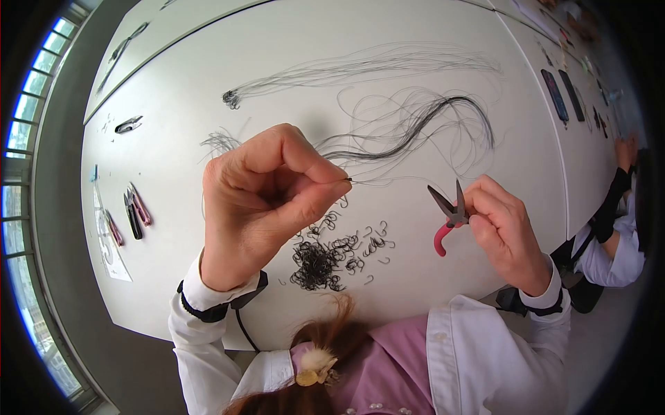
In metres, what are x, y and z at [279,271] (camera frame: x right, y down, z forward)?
(-0.064, 0.086, 0.259)

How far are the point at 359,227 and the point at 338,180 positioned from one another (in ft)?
0.509

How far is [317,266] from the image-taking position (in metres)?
0.254

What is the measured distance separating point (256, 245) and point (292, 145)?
55 mm

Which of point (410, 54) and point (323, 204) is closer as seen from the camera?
point (323, 204)

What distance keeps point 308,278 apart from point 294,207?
0.173 m

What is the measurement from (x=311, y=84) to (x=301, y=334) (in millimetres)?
347

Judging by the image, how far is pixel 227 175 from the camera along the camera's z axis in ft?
0.303

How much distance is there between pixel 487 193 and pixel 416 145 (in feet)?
0.399

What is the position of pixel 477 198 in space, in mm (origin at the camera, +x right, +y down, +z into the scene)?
(131, -4, 154)

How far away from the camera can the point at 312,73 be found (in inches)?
10.00

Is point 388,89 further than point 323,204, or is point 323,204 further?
point 388,89

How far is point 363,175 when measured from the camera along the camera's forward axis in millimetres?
254

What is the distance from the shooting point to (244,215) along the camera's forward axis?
0.346ft

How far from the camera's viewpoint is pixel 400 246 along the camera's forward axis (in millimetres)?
256

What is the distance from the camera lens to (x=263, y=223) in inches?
4.22

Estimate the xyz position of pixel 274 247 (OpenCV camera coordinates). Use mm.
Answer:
(-29, 23, 109)

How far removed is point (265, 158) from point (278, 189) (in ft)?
0.119

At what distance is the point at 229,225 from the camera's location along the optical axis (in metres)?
0.102

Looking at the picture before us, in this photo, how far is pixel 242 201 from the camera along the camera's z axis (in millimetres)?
103

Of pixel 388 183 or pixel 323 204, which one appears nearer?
pixel 323 204
